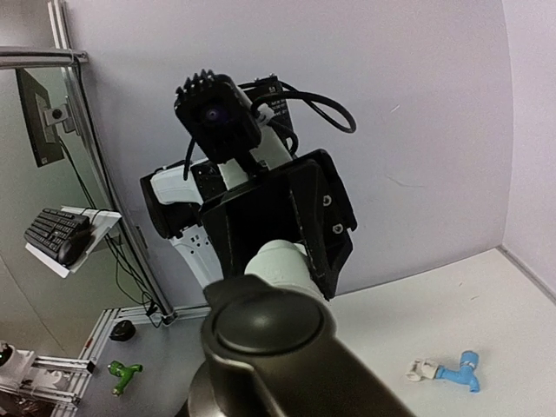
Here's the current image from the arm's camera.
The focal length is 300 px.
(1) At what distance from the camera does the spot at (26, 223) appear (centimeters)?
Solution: 113.5 centimeters.
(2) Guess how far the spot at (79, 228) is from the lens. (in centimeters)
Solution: 62.6 centimeters.
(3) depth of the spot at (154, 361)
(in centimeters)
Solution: 65.7 centimeters.
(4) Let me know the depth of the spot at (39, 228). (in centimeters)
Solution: 74.0 centimeters.
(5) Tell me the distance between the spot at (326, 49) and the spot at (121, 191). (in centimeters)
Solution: 56.9 centimeters.
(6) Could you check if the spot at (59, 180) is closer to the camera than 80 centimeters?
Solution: No.
